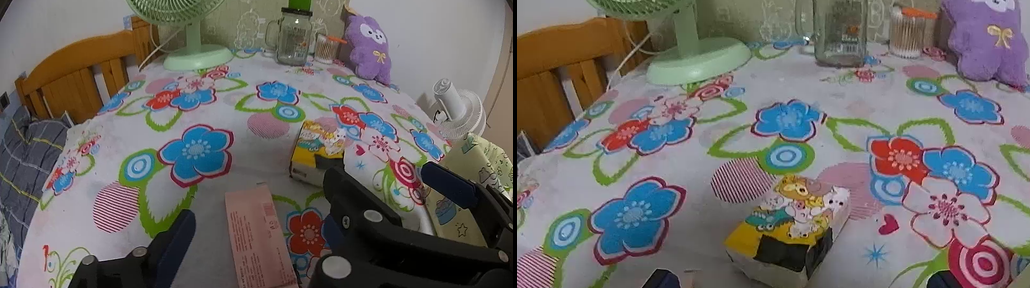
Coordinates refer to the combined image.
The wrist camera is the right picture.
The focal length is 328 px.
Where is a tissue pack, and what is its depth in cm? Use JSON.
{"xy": [788, 232], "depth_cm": 18.8}
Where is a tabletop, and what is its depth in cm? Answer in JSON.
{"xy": [699, 149], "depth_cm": 30.1}
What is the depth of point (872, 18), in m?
0.51
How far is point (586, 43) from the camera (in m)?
0.53
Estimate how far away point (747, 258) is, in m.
0.18
